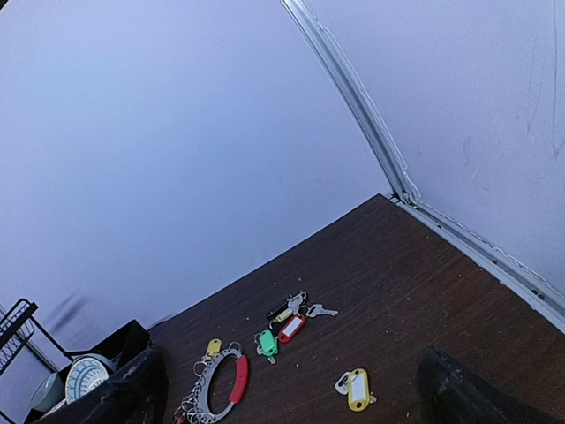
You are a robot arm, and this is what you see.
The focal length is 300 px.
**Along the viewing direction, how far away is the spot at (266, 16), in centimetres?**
Around 50 centimetres

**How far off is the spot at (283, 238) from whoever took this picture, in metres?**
Around 0.63 metres

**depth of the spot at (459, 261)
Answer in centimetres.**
Around 33 centimetres

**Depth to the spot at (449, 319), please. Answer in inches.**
Around 11 inches

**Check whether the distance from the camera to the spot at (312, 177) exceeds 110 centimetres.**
Nope

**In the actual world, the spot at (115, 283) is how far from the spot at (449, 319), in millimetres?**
Around 695 millimetres

